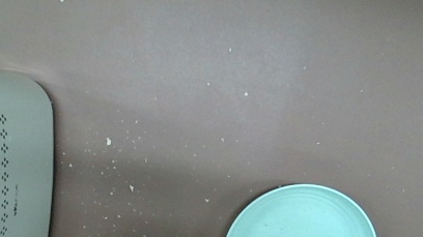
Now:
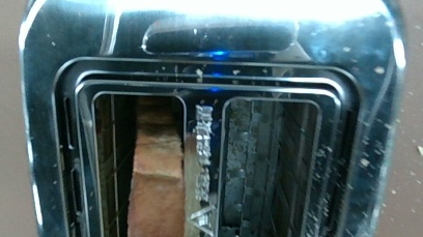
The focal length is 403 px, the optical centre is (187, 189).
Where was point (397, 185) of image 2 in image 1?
[121, 213]
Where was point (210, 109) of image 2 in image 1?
out of view
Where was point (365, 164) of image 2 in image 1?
out of view
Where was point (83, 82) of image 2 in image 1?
out of view
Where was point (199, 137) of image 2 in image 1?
out of view
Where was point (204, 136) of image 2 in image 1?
out of view
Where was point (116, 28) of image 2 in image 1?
out of view
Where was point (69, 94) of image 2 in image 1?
out of view
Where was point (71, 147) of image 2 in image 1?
out of view
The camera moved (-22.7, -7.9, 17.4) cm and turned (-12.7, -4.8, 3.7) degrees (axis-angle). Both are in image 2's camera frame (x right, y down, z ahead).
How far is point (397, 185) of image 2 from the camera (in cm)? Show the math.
Match in image 1: (121, 213)
Lens distortion: small
With the camera's turn undone = (121, 213) rotated by (12.7, 4.8, -3.7) degrees = (154, 126)
Shift in x = 154 − 397 = -243 px
Pixels from centre = 154 − 187 = -33 px
Depth = (focal length × move right − pixels from centre × move ahead) / shift = (403 × (-22.7) − (-33) × 17.4) / (-243) = (-9148.1 − (-574.2)) / (-243) = -8573.9 / (-243) = 35.3 cm
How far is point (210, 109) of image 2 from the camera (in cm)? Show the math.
Match in image 1: out of view, so can't triangulate
Depth by eye ≈ 15.3 cm
